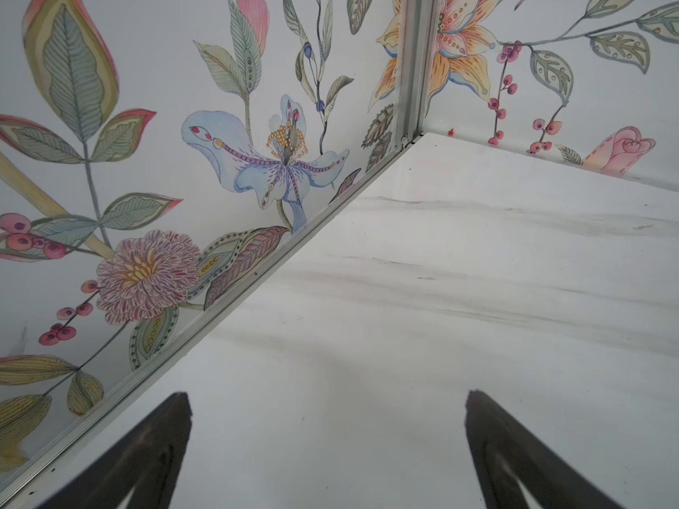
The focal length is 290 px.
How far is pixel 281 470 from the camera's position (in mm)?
177

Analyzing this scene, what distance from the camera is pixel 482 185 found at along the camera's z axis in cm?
35.9

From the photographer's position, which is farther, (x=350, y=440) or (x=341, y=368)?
(x=341, y=368)

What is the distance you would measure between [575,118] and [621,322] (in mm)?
281

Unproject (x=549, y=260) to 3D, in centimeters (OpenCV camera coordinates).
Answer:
(19.4, 0.5, 27.5)

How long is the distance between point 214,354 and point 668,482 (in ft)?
0.95

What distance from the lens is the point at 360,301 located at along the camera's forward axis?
0.838ft

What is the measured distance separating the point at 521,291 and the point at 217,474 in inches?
10.38

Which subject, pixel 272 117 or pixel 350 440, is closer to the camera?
pixel 350 440

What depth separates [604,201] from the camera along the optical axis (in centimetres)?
32.6

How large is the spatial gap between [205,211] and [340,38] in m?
0.24

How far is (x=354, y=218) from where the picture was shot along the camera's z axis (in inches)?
12.97

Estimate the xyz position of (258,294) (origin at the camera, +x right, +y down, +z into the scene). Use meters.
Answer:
(-0.077, 0.034, 0.265)

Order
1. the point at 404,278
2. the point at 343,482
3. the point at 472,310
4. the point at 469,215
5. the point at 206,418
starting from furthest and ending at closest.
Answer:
1. the point at 469,215
2. the point at 404,278
3. the point at 472,310
4. the point at 206,418
5. the point at 343,482

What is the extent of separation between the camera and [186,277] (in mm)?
284

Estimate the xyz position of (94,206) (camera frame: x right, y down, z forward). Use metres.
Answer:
(-0.179, -0.033, 0.200)

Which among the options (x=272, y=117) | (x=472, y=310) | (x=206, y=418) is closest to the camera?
(x=206, y=418)

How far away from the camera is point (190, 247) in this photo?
0.27 meters

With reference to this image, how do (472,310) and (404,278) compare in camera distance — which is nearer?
(472,310)

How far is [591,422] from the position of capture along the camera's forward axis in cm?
18.8

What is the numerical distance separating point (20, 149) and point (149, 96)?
0.267 ft

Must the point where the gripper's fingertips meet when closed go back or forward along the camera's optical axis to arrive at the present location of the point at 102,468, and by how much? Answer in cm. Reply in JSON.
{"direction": "back", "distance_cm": 3.2}

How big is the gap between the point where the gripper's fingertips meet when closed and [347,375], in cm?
12.4

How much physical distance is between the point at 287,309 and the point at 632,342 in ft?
0.86

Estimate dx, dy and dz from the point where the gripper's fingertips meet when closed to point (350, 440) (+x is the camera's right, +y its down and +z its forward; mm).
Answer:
(11, 62, 91)

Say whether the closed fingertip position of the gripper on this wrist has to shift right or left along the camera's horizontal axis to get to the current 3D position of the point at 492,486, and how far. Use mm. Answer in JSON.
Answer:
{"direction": "right", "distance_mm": 48}

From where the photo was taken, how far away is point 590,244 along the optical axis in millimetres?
285
